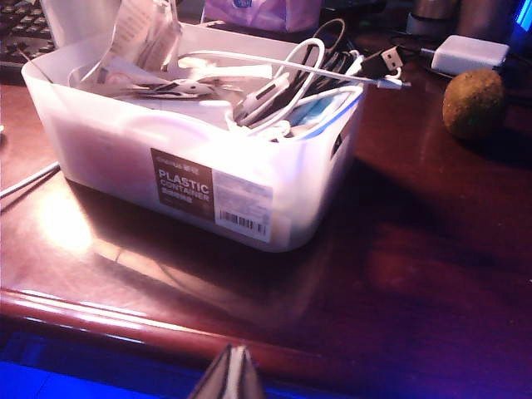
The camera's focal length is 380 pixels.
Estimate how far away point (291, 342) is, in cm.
20.5
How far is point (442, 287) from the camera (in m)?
0.234
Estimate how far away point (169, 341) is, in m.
0.203
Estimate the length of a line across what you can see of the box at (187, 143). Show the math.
Real size ≈ 21.9 cm
Endpoints: (36, 107), (339, 179)
Size in the image = √((339 − 36)² + (179 − 107)²) = 311 px
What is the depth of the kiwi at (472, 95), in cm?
34.1
